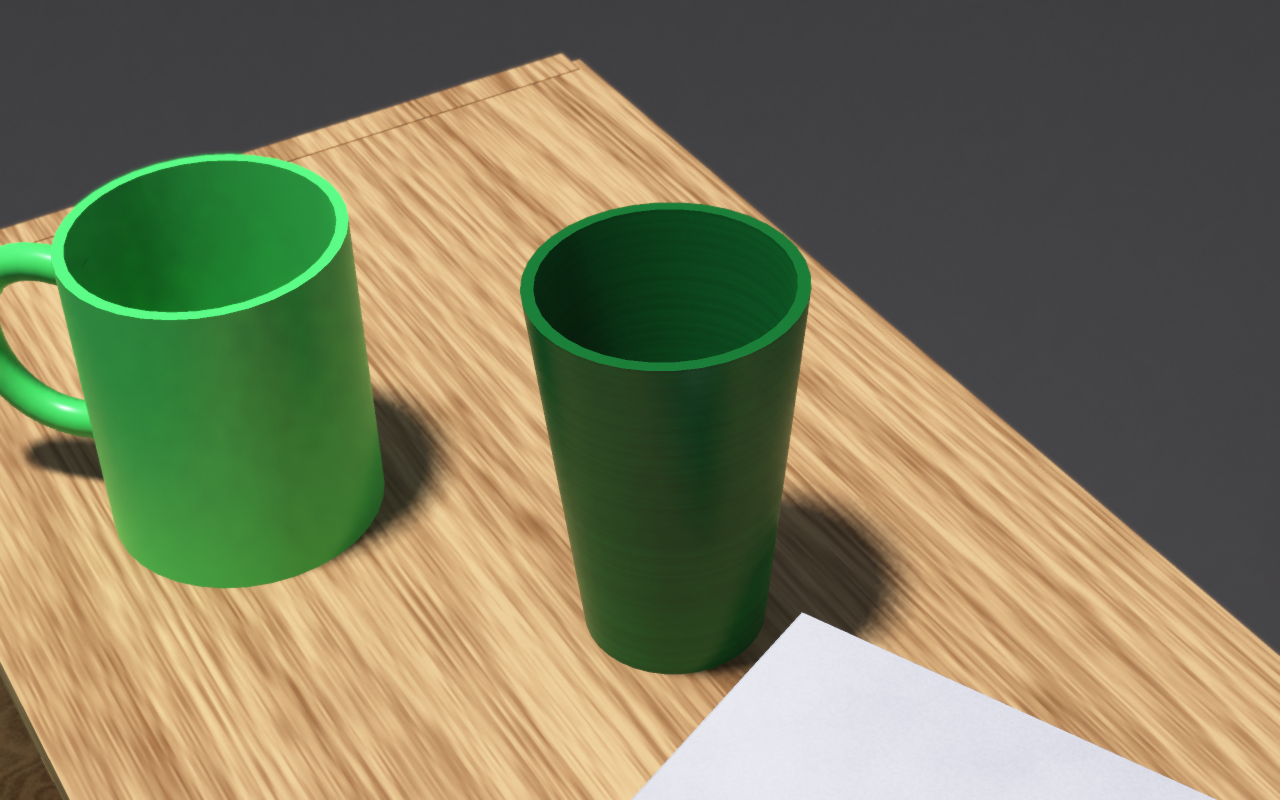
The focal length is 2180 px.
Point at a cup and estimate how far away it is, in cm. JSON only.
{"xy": [669, 430], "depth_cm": 47.3}
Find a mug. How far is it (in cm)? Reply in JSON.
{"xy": [217, 394], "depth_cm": 52.1}
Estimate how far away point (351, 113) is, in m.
3.263
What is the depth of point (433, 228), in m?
0.687
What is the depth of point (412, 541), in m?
0.572
